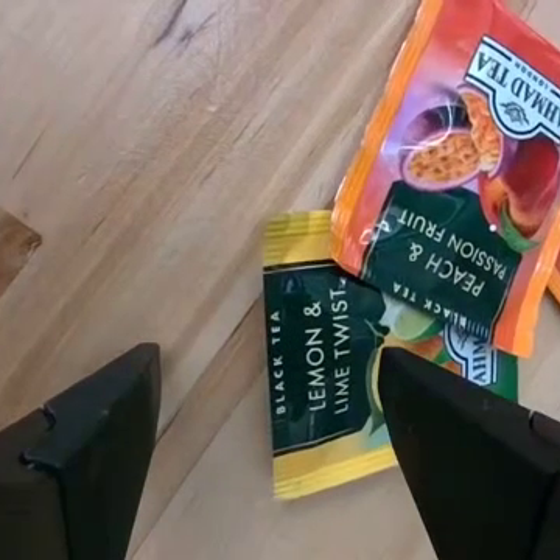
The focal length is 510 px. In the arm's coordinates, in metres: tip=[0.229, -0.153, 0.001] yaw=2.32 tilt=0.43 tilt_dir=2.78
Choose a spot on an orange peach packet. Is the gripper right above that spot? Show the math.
Orange peach packet: at (464, 171)
Spot straight below the gripper: (279, 371)
Offset right in the picture: about 0.044 m
Offset up in the picture: about 0.043 m
Picture right, in the arm's axes = (cos(yaw), sin(yaw)) = (cos(2.32), sin(2.32)) = (-0.681, 0.732)
Picture up, in the arm's axes = (-sin(yaw), cos(yaw)) = (-0.732, -0.681)
Move = offset right * picture right + offset up * picture up = 0.044 * (-0.681, 0.732) + 0.043 * (-0.732, -0.681) = (-0.061, 0.003) m
New position = tip + move = (0.229, -0.153) + (-0.061, 0.003) = (0.168, -0.150) m
Distance to move = sqrt((-0.061)^2 + 0.003^2) = 0.061 m
Lined up (within 0.02 m)? 0.061 >= 0.02, so no
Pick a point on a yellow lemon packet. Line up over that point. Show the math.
Yellow lemon packet: at (332, 389)
Spot straight below the gripper: (279, 371)
Offset right in the picture: about 0.013 m
Offset up in the picture: about -0.005 m
Picture right, in the arm's axes = (cos(yaw), sin(yaw)) = (cos(2.32), sin(2.32)) = (-0.681, 0.732)
Picture up, in the arm's axes = (-sin(yaw), cos(yaw)) = (-0.732, -0.681)
Move = offset right * picture right + offset up * picture up = 0.013 * (-0.681, 0.732) + (-0.005) * (-0.732, -0.681) = (-0.005, 0.013) m
New position = tip + move = (0.229, -0.153) + (-0.005, 0.013) = (0.224, -0.140) m
Distance to move = sqrt((-0.005)^2 + 0.013^2) = 0.014 m
Lined up to begin with (within 0.02 m)? 0.014 < 0.02, so yes
